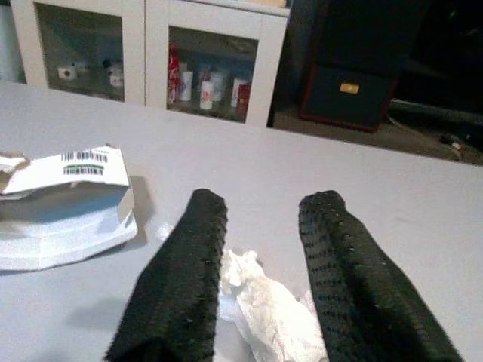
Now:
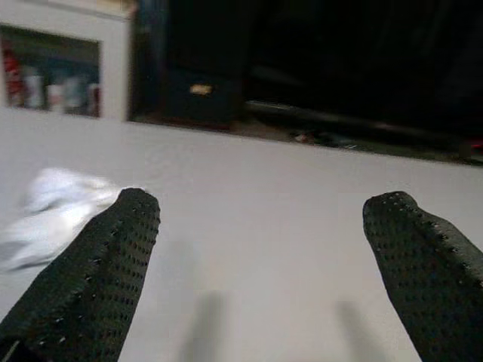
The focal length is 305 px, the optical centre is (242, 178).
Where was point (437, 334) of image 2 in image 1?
on the gripper
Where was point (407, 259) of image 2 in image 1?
on the gripper
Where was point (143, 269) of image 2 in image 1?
on the gripper
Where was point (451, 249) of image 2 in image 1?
on the gripper
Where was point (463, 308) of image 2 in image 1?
on the gripper
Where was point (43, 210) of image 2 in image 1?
hidden
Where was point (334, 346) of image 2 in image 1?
out of view
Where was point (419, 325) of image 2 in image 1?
on the gripper
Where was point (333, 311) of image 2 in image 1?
out of view
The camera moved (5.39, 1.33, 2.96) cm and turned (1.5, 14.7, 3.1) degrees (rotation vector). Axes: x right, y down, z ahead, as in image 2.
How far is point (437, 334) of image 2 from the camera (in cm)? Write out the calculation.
In image 1: it moves with the camera, so can't triangulate
Depth ~ 6.8 cm
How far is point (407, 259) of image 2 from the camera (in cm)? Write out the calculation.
In image 1: it moves with the camera, so can't triangulate
Depth ~ 7.7 cm
